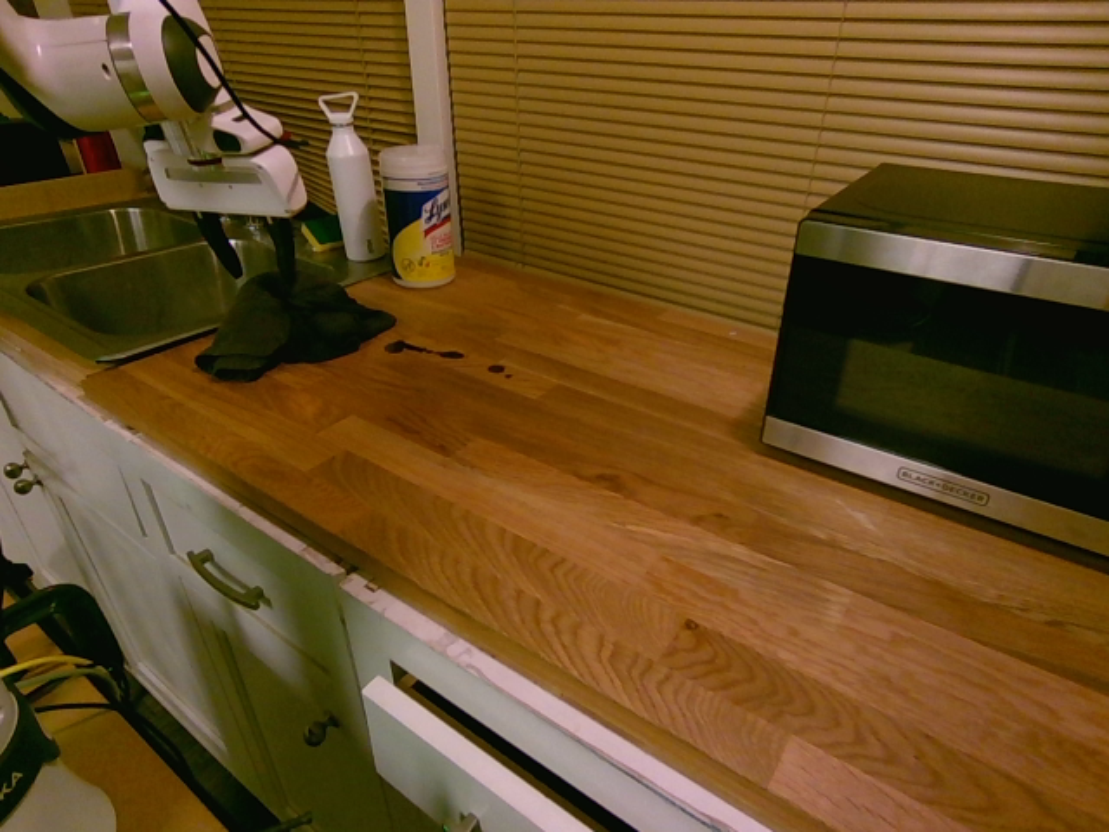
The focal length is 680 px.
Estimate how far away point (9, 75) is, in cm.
59.7
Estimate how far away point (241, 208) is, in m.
0.819
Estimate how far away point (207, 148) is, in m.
0.755
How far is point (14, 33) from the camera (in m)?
0.574
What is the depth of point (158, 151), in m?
0.809
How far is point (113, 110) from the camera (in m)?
0.648
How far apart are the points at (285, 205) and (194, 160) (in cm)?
11.3
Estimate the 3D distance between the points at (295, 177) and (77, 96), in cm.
21.7
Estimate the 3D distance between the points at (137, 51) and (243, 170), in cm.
17.2
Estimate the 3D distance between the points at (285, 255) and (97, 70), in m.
0.274
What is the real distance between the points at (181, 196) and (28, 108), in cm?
21.4
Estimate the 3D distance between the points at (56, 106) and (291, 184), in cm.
22.4
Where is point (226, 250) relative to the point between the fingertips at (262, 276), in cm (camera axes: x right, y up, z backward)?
-4.2, 3.1, 1.3
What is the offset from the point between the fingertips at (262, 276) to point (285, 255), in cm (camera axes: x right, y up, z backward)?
4.6, 1.8, 4.2
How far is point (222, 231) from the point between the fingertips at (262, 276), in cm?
7.1
